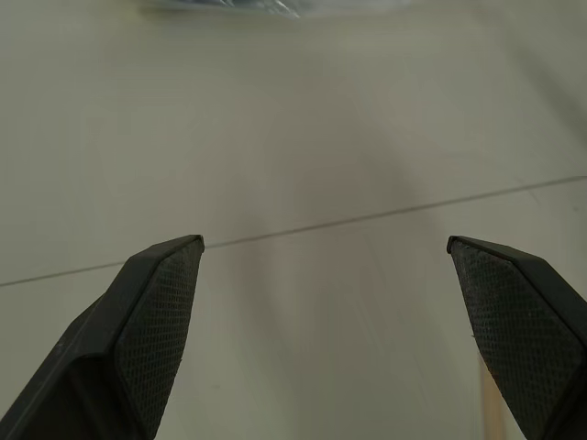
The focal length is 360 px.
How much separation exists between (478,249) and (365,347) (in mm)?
87

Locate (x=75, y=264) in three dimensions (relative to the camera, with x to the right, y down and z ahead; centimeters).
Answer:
(-11.3, 2.2, 19.0)

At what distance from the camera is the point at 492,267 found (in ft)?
0.27

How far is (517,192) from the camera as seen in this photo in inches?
7.93

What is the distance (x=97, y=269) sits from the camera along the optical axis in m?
0.19

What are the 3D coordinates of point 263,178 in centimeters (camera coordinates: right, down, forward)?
(-1.6, -2.5, 20.7)

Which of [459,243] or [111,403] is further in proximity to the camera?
[459,243]

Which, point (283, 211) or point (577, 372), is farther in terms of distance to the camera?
point (283, 211)

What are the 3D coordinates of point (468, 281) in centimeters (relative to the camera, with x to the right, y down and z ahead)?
(4.6, 1.5, 9.4)

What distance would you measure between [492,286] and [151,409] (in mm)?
76

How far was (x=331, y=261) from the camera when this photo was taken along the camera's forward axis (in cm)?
18.3

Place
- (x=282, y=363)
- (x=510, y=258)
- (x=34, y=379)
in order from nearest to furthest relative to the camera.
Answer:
(x=34, y=379) → (x=510, y=258) → (x=282, y=363)

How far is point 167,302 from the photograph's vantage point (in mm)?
75

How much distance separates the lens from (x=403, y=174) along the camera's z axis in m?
0.20

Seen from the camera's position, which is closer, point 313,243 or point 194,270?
point 194,270

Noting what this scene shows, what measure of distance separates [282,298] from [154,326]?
0.11 meters

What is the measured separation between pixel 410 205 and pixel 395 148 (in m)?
0.04

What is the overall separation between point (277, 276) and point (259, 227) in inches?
1.15

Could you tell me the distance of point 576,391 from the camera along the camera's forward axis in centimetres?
5.8

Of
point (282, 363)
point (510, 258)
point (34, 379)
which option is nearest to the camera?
point (34, 379)

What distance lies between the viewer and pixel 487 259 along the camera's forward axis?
0.08 metres

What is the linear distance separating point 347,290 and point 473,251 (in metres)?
0.09

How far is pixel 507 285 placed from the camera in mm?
76
